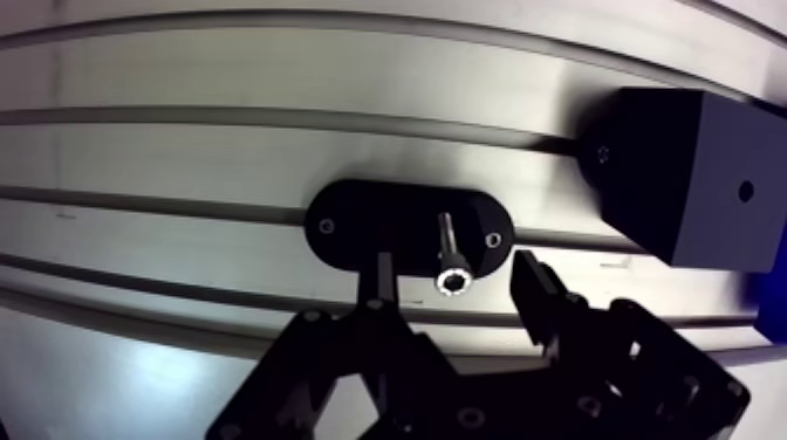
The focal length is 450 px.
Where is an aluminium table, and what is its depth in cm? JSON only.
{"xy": [176, 152], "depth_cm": 21.7}
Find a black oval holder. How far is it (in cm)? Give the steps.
Position in the image: (350, 222)
Endpoints: (304, 221), (513, 238)
Size in pixels = sqrt((513 - 304)^2 + (238 - 221)^2) = 210 px
Actual size ≈ 10.3 cm
Depth = focal length * actual size / size in pixels = 450 * 10.3 / 210 = 22.1 cm
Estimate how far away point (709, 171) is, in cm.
14.5
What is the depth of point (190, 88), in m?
0.207
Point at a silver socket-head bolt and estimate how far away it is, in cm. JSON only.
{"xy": [449, 248], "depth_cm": 18.6}
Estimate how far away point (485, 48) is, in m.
0.201
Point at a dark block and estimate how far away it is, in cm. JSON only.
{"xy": [691, 164], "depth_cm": 14.5}
